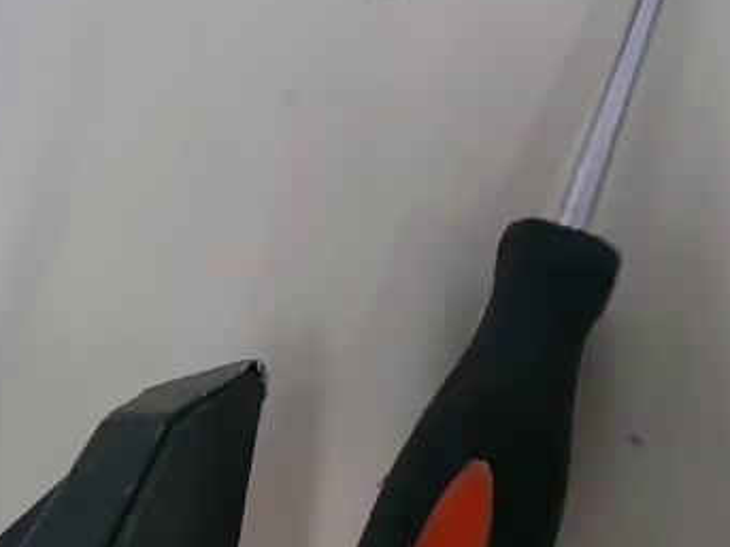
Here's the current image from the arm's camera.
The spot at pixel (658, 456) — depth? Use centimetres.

11.5 centimetres

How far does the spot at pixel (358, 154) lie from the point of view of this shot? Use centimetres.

14.5 centimetres

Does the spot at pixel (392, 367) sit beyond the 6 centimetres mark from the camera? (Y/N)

Y

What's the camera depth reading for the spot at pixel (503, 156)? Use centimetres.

14.1 centimetres

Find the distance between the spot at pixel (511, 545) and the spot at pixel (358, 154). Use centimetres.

7.2 centimetres

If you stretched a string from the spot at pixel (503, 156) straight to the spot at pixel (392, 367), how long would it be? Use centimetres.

4.1 centimetres

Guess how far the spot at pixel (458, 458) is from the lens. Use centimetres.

10.5 centimetres

